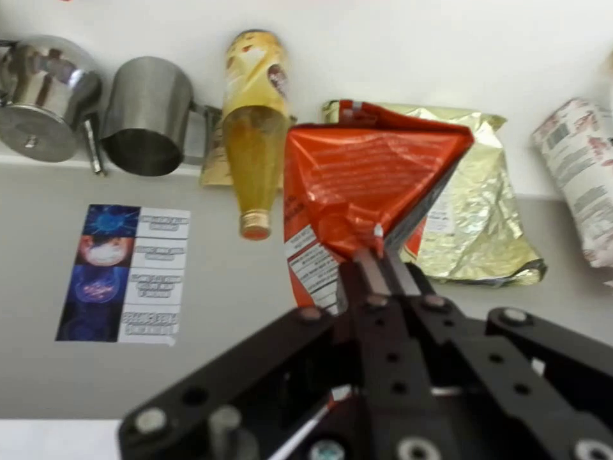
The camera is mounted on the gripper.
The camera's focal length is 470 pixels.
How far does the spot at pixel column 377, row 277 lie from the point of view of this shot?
14.9cm.
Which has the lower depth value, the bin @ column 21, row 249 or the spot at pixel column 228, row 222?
I don't see any bin in this image.
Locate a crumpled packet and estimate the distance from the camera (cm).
column 365, row 179, 16.1cm
